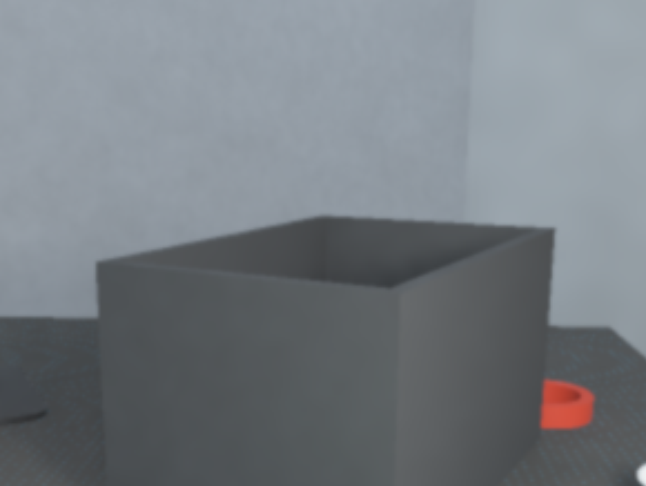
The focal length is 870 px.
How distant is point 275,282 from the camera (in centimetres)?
60.5

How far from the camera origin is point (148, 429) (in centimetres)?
67.9

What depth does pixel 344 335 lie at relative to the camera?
58.4 cm

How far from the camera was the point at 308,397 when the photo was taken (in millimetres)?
603
